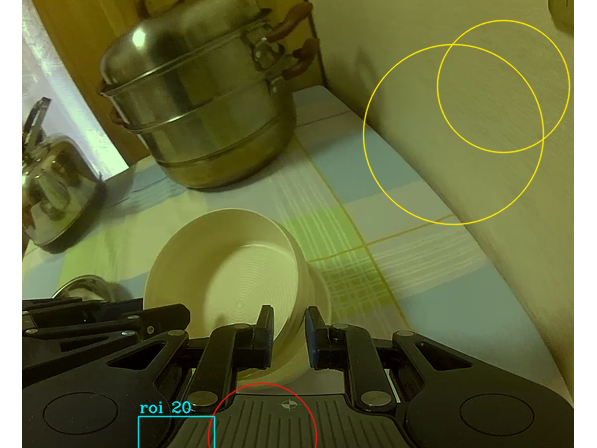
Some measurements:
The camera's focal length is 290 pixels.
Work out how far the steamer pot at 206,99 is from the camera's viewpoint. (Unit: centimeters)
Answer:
34.1 centimeters
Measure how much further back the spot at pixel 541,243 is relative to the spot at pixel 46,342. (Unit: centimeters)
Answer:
10.9 centimeters
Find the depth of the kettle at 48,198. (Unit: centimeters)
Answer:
40.1 centimeters
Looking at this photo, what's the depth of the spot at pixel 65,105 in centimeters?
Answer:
46.7 centimeters
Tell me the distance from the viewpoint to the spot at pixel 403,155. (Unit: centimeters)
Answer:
42.5 centimeters
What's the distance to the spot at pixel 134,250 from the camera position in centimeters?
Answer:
42.0 centimeters
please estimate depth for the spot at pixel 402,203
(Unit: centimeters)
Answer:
35.5 centimeters
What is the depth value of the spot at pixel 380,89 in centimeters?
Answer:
40.9 centimeters
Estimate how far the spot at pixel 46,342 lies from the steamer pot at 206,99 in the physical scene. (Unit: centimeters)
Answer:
32.8 centimeters
